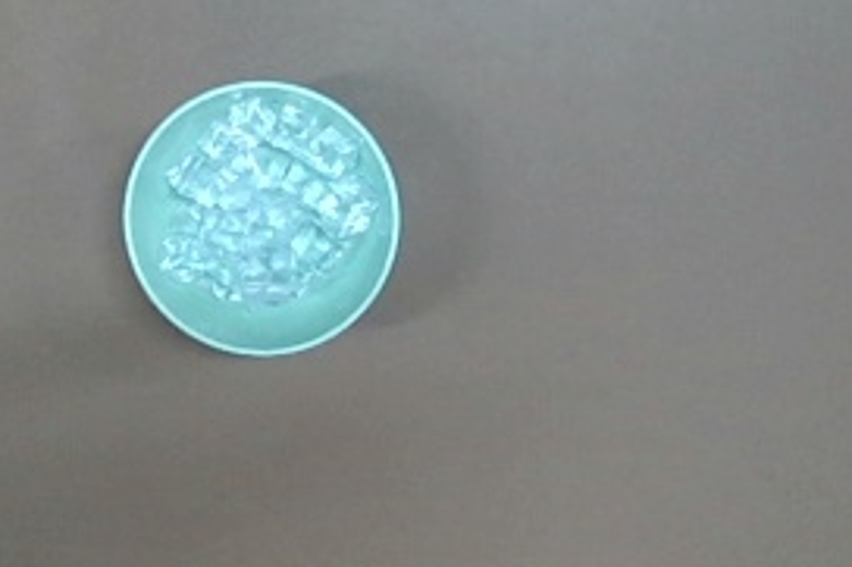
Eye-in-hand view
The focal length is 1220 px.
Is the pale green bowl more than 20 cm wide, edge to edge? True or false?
False

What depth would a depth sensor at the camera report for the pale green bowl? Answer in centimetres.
60.6 cm.

